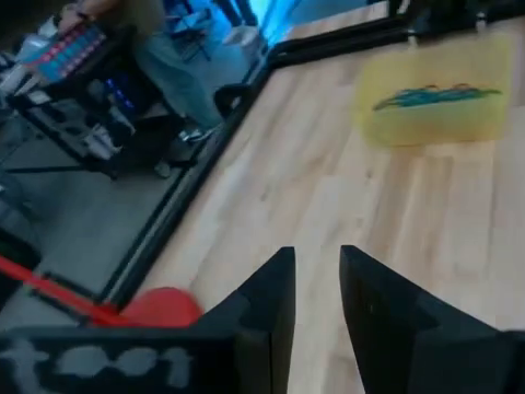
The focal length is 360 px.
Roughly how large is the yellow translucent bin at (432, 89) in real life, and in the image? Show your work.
Actual size ~ 19.1 cm
Edges: (355, 95), (509, 85)
Apparent size = sqrt((509 - 355)**2 + (95 - 85)**2) = 154 px
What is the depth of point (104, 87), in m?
3.058
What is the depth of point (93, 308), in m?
0.386
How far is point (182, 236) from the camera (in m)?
0.562
